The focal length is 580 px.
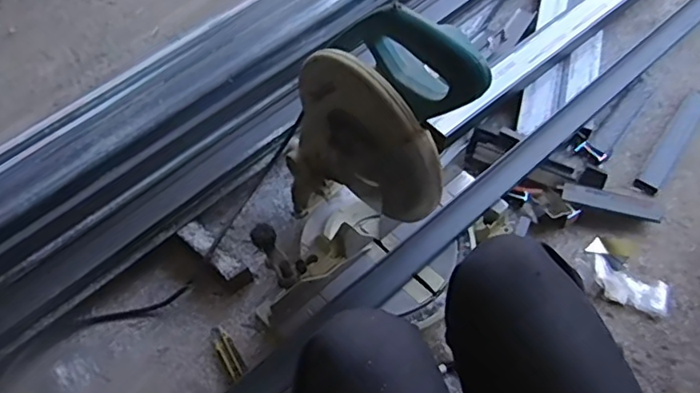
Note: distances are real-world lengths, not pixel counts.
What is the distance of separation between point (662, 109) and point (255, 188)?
0.891 metres

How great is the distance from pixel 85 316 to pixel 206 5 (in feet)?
2.795

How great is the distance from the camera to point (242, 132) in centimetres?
115.1

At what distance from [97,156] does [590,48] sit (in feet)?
3.511

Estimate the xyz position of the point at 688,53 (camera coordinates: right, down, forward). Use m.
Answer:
(0.781, -0.330, 1.318)

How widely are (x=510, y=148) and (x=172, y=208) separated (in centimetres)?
67.5

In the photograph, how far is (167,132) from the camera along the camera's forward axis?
3.820ft

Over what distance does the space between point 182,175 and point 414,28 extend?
62.7 cm

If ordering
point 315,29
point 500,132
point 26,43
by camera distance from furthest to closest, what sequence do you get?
point 26,43
point 315,29
point 500,132

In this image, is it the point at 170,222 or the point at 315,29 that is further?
the point at 315,29

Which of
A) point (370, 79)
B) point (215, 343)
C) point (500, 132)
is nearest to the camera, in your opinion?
point (370, 79)

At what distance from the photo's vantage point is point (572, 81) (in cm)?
127.6

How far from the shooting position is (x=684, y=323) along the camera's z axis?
0.993 metres

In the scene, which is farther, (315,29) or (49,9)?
(49,9)

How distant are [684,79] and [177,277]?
1.162 m

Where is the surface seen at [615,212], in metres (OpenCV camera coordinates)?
(0.502, 0.031, 1.078)

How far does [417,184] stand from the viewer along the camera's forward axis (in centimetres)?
74.6

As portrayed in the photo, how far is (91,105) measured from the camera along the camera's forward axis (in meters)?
1.209

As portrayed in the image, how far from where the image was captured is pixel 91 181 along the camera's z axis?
110.3 centimetres

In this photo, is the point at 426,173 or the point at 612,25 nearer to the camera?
the point at 426,173

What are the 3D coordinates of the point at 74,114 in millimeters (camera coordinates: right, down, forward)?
(-554, -165, 1195)

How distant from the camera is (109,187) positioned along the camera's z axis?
1.109 metres

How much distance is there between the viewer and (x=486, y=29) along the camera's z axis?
135.1 centimetres
